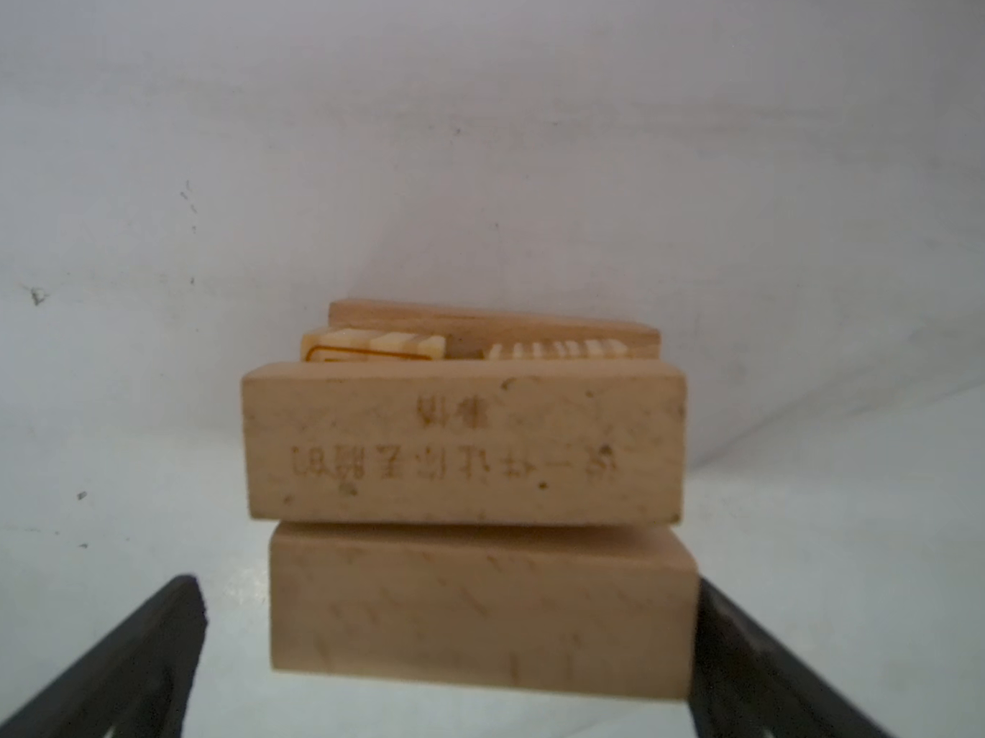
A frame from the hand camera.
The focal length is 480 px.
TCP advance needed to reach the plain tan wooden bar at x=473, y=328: 3.6cm
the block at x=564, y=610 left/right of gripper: right
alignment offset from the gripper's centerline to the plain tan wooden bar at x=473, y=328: right by 1.0cm, up by 3.8cm
